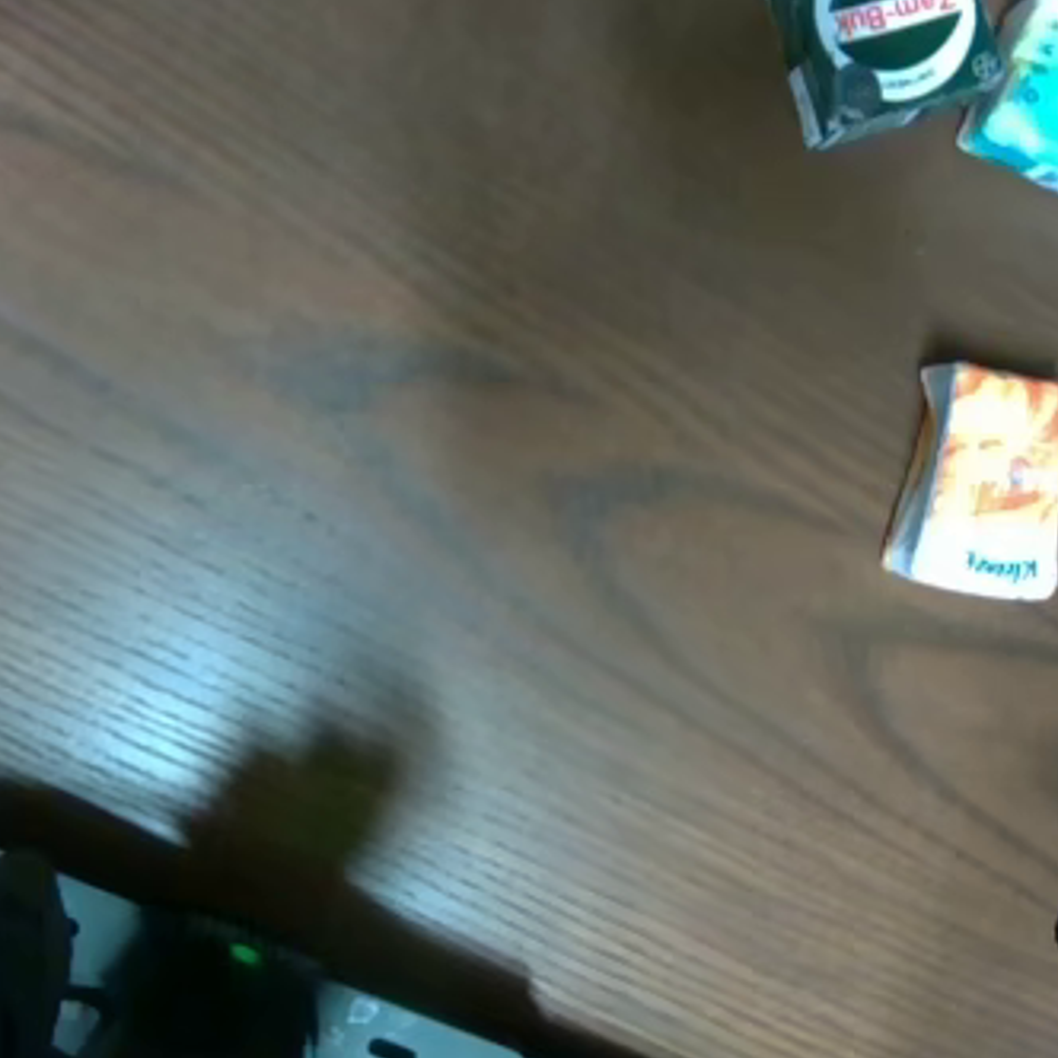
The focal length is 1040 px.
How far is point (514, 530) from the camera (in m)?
0.346
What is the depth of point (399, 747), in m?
0.346
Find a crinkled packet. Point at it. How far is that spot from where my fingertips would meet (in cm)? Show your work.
Where the fingertips would meet: pixel (545, 917), depth ≈ 9.5 cm
Crinkled packet: pixel (1005, 422), depth ≈ 33.3 cm
Ahead = object depth − fingertip depth = 33.3 − 9.5 = 23.8 cm
Right of the fingertips ≈ 14.6 cm
Down from the fingertips ≈ -7.5 cm
Distance = √(ahead² + right² + down²) = √(23.8² + 14.6² + (-7.5)²) = 28.9 cm
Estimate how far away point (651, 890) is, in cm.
36.2
